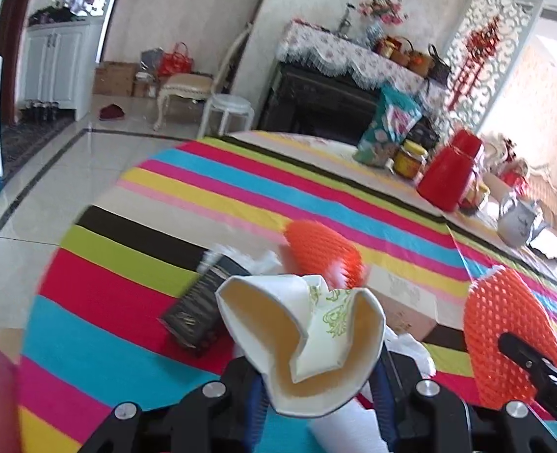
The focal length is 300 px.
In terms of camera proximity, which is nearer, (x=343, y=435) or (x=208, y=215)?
(x=343, y=435)

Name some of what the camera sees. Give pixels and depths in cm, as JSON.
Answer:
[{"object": "crushed white paper cup", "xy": [308, 333], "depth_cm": 10.6}, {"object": "cardboard box", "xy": [401, 294], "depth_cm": 32.0}, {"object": "black box", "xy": [200, 308], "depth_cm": 23.7}]

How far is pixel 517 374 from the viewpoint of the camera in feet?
0.523

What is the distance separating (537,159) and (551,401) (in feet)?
16.005

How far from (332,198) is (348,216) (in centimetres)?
6.0

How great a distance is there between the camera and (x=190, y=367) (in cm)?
23.6

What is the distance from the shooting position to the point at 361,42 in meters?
2.188

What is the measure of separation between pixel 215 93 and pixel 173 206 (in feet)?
7.954

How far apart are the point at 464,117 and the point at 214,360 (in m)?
2.729

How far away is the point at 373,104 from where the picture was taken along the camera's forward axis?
2336 mm

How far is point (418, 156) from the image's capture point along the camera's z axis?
2.665 feet

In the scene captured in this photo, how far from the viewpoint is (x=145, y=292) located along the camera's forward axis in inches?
11.27

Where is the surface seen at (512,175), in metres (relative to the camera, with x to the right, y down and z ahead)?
(2.857, -0.737, 2.917)

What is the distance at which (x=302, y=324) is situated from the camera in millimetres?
108

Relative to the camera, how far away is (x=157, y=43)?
3.154m

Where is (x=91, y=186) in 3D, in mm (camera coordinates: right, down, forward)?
(-1191, -279, 1646)

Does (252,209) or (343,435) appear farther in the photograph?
(252,209)

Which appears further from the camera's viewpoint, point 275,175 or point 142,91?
point 142,91
